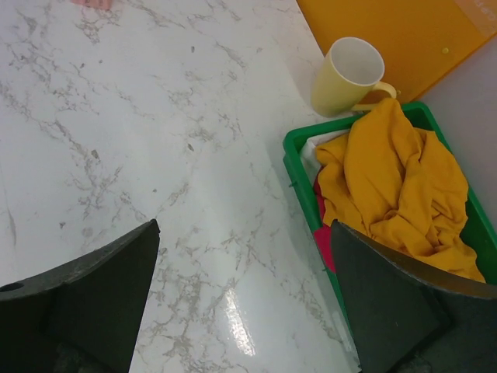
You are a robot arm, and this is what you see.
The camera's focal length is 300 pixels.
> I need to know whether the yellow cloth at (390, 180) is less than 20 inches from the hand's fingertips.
Yes
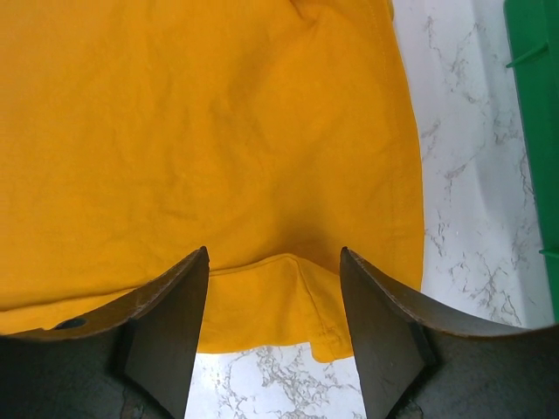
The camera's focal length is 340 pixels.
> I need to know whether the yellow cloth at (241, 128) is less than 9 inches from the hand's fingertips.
Yes
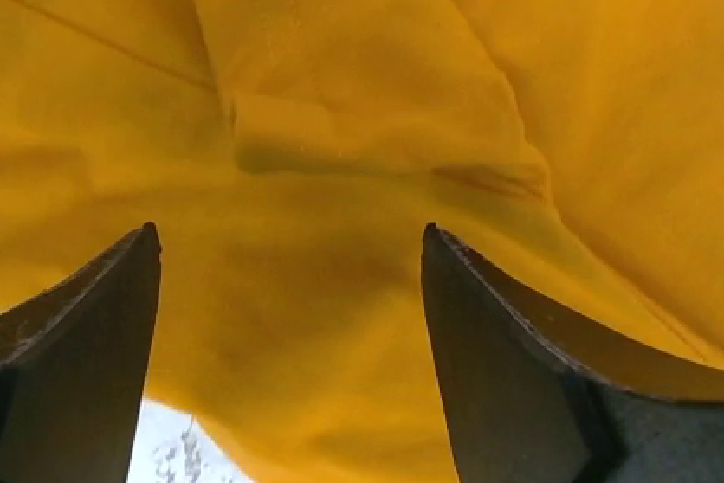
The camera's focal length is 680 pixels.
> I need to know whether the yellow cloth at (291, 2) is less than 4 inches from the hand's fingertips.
Yes
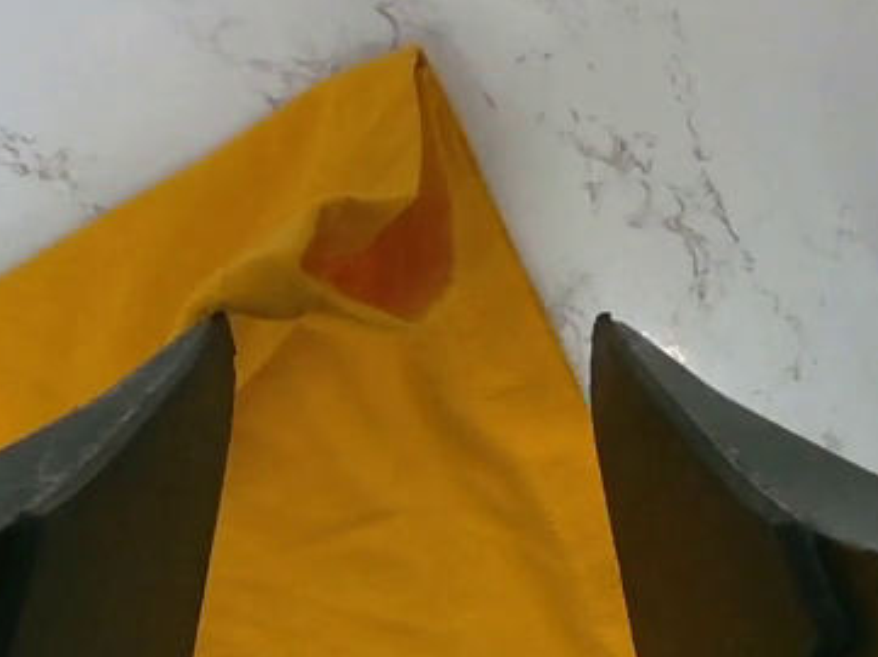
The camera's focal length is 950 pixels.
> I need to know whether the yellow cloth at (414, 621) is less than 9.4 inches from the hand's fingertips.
Yes
